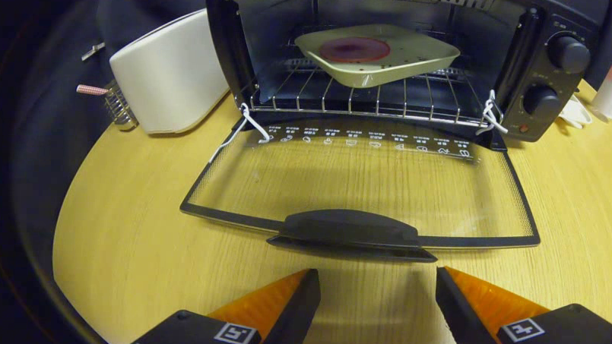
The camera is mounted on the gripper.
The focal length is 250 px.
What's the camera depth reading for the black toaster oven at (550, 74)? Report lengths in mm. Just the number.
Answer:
118
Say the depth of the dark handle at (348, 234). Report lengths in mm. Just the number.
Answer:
150
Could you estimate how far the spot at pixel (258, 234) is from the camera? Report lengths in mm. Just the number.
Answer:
200
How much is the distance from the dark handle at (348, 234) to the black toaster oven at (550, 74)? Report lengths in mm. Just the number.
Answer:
228
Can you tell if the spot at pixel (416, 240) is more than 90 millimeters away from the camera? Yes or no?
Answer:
yes
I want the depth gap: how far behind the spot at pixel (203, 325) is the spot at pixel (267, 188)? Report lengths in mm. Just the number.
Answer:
151
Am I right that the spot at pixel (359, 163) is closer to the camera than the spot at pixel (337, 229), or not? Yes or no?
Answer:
no
